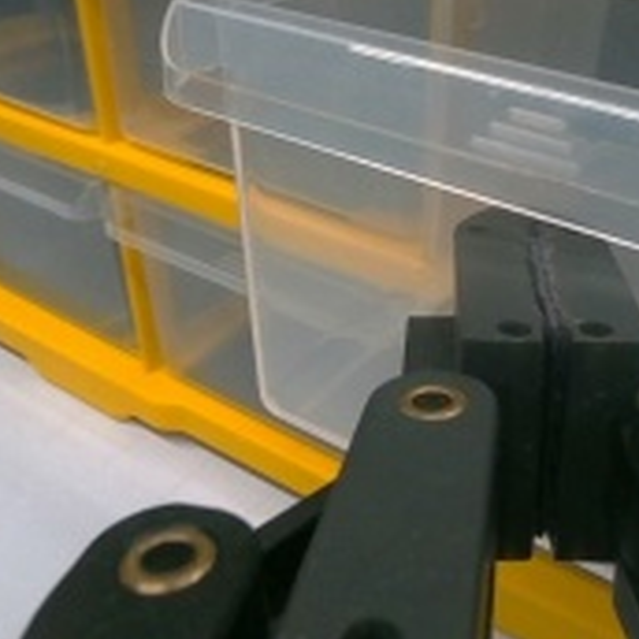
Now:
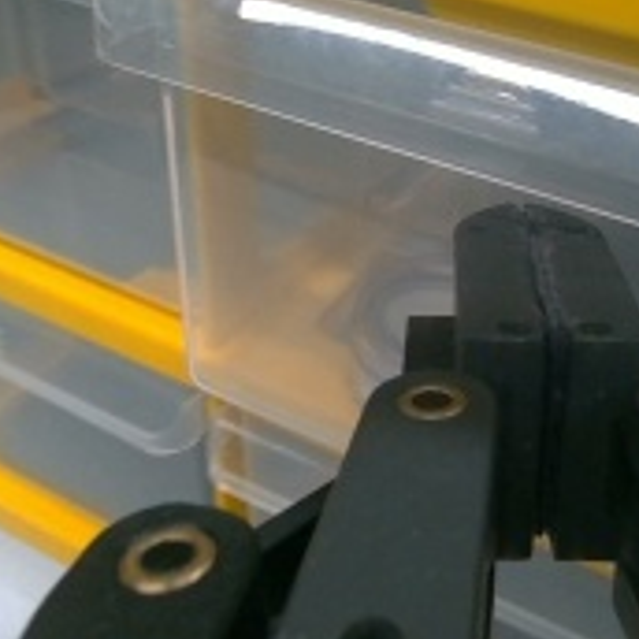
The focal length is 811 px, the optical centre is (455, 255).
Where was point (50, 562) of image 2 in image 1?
[249, 477]
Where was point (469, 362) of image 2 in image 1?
on the gripper
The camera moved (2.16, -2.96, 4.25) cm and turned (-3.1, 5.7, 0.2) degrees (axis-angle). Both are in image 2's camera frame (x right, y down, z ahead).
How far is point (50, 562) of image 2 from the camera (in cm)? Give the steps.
Match in image 1: (249, 477)
Lens distortion: small
With the camera's turn undone = (249, 477) rotated by (3.1, -5.7, -0.2) degrees = (165, 437)
Shift in y = 437 - 562 = -125 px
Pixels from centre = 437 - 255 = 182 px
Depth = (focal length * move down - pixels from centre * move ahead) / shift = (811 * (-2.96) - 182 * 4.25) / (-125) = (-2400.56 - 773.5) / (-125) = -3174.06 / (-125) = 25.4 cm
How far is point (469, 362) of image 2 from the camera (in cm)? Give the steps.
Match in image 1: it moves with the camera, so can't triangulate
Depth by eye: about 8.3 cm
